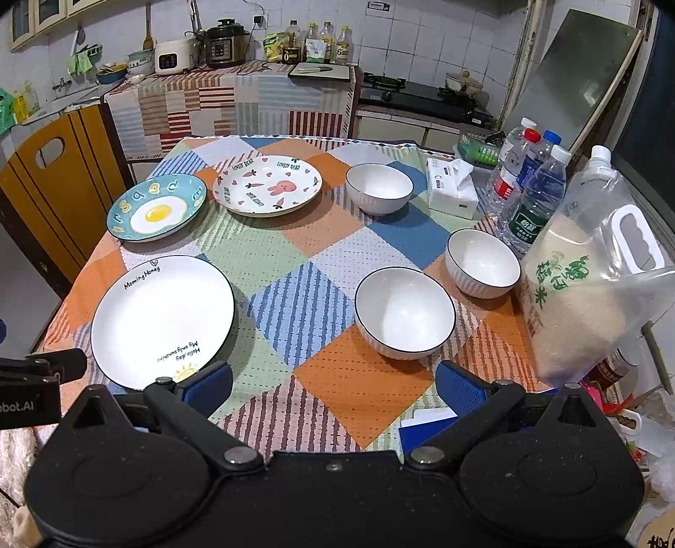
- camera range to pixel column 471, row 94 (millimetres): 1384
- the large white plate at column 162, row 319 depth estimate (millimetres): 370
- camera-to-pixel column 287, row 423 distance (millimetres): 308
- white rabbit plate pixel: column 267, row 190
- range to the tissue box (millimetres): 561
